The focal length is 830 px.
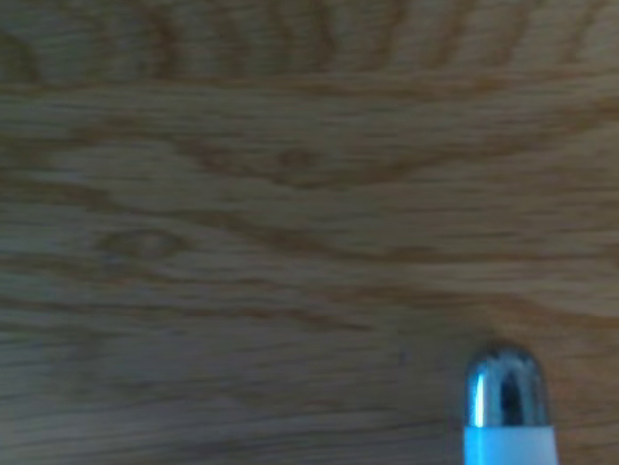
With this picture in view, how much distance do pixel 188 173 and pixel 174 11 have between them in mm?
34

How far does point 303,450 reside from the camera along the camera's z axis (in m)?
0.159

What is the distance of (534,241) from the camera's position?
16.2 cm

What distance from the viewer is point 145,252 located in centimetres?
16.6

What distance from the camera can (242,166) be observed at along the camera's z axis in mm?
167

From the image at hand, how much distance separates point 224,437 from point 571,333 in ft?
0.225

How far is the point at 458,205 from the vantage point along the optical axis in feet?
0.537

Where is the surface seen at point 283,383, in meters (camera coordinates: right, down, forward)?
(-0.005, 0.029, 0.161)

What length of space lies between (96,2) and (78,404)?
8.2cm

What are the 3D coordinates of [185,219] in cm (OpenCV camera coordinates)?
(-2.5, -0.3, 16.7)

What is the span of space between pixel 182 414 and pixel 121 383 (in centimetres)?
1.3

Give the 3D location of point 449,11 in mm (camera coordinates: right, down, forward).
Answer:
(29, -45, 169)

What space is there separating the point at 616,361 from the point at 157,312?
0.289 ft

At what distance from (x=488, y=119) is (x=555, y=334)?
0.044 m

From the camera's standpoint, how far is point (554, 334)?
15.9 centimetres

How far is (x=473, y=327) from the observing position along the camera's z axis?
0.525 ft

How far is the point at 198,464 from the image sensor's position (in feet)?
0.523

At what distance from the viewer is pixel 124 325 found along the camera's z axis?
16.4 cm
